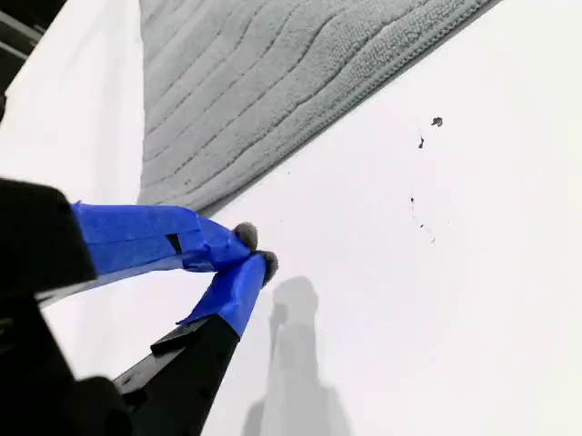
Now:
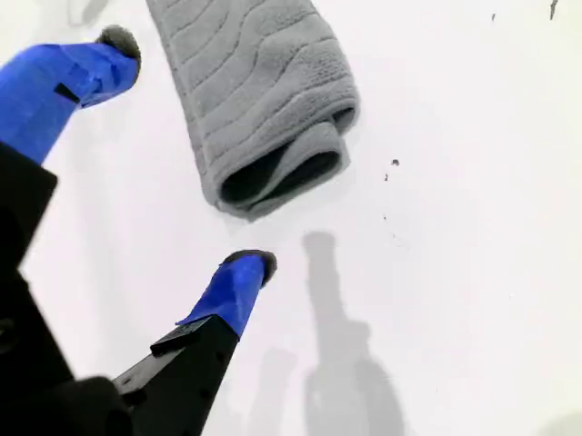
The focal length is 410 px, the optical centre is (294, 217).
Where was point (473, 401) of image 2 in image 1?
out of view
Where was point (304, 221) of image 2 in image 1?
[305, 200]
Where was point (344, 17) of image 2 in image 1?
out of view
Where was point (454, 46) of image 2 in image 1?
out of view
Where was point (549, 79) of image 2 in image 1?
out of view
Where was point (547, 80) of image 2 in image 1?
out of view
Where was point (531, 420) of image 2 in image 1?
out of view
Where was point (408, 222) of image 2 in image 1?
[446, 206]
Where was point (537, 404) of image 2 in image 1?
out of view
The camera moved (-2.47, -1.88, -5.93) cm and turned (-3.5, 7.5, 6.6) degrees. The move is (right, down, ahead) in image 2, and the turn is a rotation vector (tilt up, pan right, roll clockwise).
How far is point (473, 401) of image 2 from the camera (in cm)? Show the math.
Match in image 1: out of view, so can't triangulate
Estimated depth ~ 16.8 cm
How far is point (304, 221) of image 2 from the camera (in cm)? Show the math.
Match in image 1: (305, 200)
Lens distortion: small
Corrected for the turn = (305, 200) rotated by (3.5, -7.5, -6.6) degrees = (248, 177)
Disparity in x = 248 - 304 = -56 px
Pixels from centre = 248 - 294 = -46 px
Depth = (focal length * move right - pixels from centre * move ahead) / disparity = (410 * (-2.47) - (-46) * (-5.93)) / (-56) = (-1012.7 - 272.78) / (-56) = -1285.48 / (-56) = 23.0 cm
